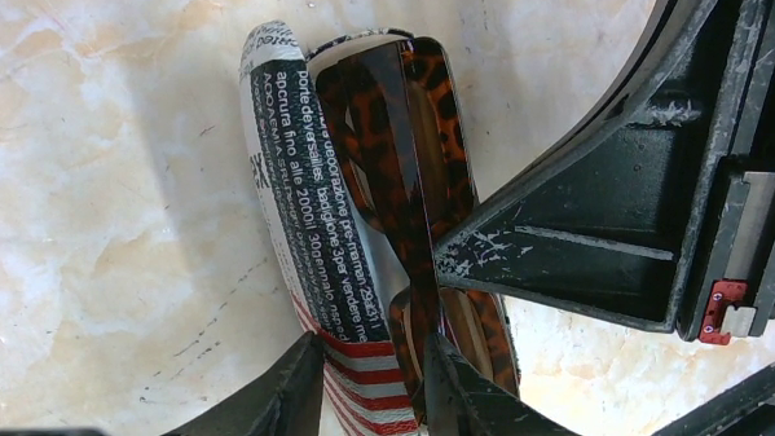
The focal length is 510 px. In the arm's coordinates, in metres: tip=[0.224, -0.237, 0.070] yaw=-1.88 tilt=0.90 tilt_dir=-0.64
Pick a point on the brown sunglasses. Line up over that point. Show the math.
Brown sunglasses: at (397, 150)
Spot straight below the gripper: (374, 346)
Gap right in the image ≈ 0.011 m
Gap up in the image ≈ 0.060 m
Image right, in the arm's axes = (cos(yaw), sin(yaw)) = (cos(-1.88), sin(-1.88)) = (-0.304, -0.953)
Image up, in the arm's axes = (-sin(yaw), cos(yaw)) = (0.953, -0.304)
Move = gap right * image right + gap up * image up = 0.011 * (-0.304, -0.953) + 0.060 * (0.953, -0.304) = (0.054, -0.029) m
Goal = tip + move = (0.224, -0.237) + (0.054, -0.029) = (0.278, -0.266) m
Length of the move = sqrt(0.054^2 + (-0.029)^2) = 0.061 m
Already lined up (within 0.02 m)? 0.061 >= 0.02, so no
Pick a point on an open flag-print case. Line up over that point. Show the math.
Open flag-print case: at (290, 230)
Spot straight below the gripper: (374, 346)
Gap right in the image ≈ -0.026 m
Gap up in the image ≈ 0.034 m
Image right, in the arm's axes = (cos(yaw), sin(yaw)) = (cos(-1.88), sin(-1.88)) = (-0.304, -0.953)
Image up, in the arm's axes = (-sin(yaw), cos(yaw)) = (0.953, -0.304)
Move = gap right * image right + gap up * image up = -0.026 * (-0.304, -0.953) + 0.034 * (0.953, -0.304) = (0.040, 0.014) m
Goal = tip + move = (0.224, -0.237) + (0.040, 0.014) = (0.264, -0.223) m
Length of the move = sqrt(0.040^2 + 0.014^2) = 0.042 m
Already lined up (within 0.02 m)? 0.042 >= 0.02, so no
